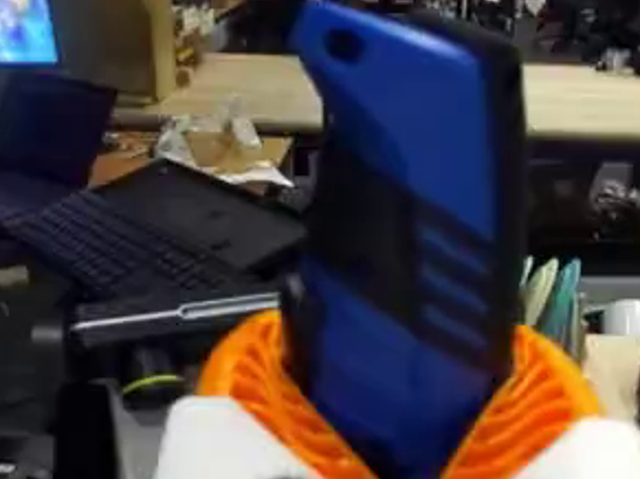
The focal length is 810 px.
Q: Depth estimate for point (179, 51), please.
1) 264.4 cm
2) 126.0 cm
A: 1) 264.4 cm
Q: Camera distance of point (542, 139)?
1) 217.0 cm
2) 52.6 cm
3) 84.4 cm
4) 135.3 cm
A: 1) 217.0 cm
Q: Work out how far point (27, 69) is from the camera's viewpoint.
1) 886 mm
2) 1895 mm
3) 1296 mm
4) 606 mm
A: 2) 1895 mm
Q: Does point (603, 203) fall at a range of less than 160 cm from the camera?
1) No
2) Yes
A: 1) No
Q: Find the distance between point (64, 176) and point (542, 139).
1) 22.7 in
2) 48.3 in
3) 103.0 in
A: 2) 48.3 in
